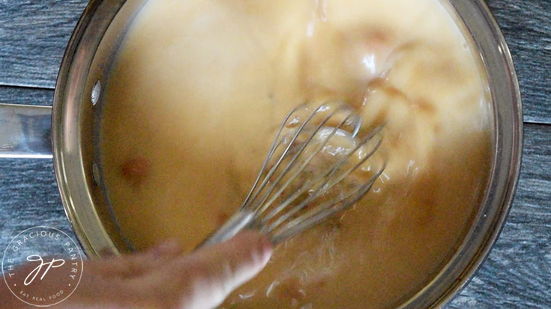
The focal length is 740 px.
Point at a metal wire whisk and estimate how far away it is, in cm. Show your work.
Location: (309, 173)
Endpoints: (199, 246), (381, 126)
Span in pixels = √((381 − 199)² + (246 − 126)²) = 218 px
Real span ≈ 12.3 cm
Distance from the camera = focal length × real span / span in pixels = 740 × 12.3 / 218 = 41.8 cm
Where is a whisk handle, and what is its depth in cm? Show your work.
Location: (229, 228)
Endpoints: (197, 248), (253, 213)
Span in pixels = √((253 − 197)² + (248 − 213)²) = 66 px
Real span ≈ 3.4 cm
Distance from the camera = focal length × real span / span in pixels = 740 × 3.4 / 66 = 38.1 cm
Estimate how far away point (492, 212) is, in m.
0.373
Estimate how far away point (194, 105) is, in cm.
40.5
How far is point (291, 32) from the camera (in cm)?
40.6
